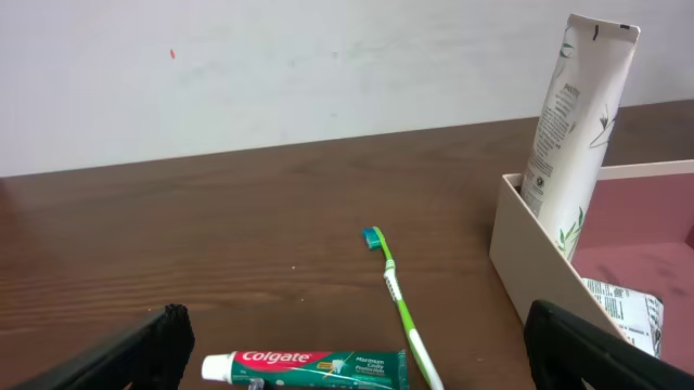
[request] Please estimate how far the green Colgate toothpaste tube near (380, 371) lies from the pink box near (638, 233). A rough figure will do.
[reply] Around 11 inches.
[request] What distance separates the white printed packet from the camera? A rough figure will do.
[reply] Around 9 inches.
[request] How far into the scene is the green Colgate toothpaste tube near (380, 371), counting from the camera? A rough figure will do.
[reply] Around 10 inches.
